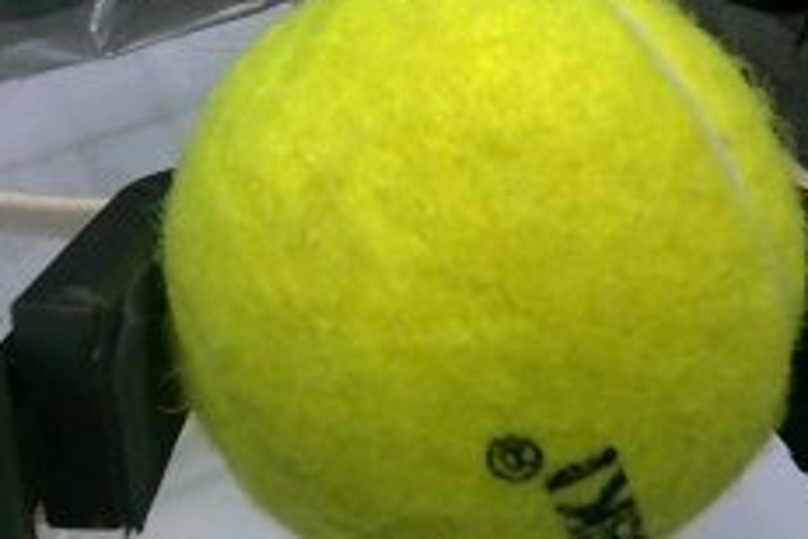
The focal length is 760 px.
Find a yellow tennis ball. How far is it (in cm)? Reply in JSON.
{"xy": [477, 260], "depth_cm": 6.0}
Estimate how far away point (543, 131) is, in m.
0.060
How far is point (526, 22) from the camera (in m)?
0.064
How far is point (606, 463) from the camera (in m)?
0.065
